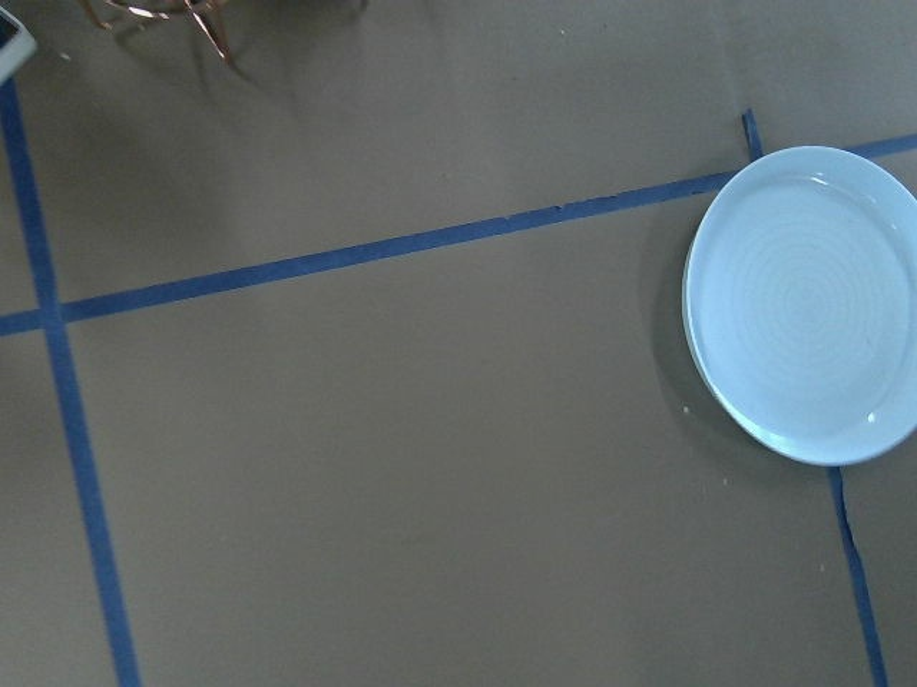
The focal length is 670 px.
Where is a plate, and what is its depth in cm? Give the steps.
Pixel: (800, 301)
Opposite edges: (799, 148), (799, 460)
Size in the image = 460 - 148 = 312 px
Real size ≈ 18.4 cm
Depth = focal length * real size / size in the image = 670 * 18.4 / 312 = 39.5 cm
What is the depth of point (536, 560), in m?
0.36
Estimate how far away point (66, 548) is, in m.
0.31
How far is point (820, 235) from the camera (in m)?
0.41
